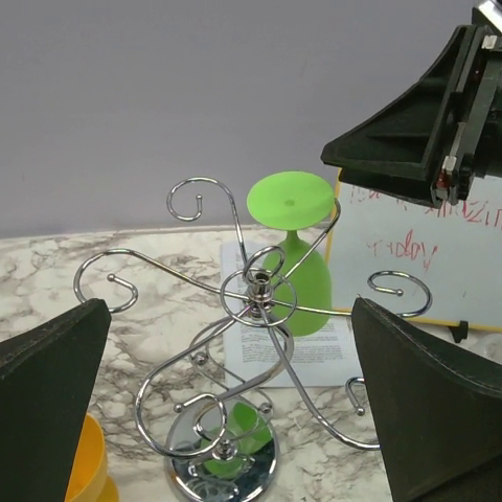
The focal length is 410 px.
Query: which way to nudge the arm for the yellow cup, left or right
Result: left
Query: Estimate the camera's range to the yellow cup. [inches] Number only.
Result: 13.6
